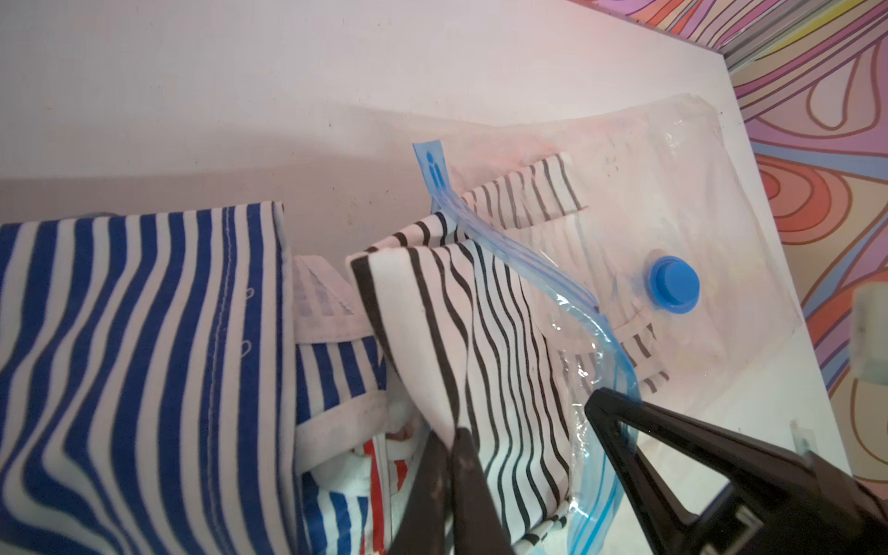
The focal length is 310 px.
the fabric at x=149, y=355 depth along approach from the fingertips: 2.0 centimetres
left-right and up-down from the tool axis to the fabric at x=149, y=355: left: 10.1 centimetres, up: 1.7 centimetres
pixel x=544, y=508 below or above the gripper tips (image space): below
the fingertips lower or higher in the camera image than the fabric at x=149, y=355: lower
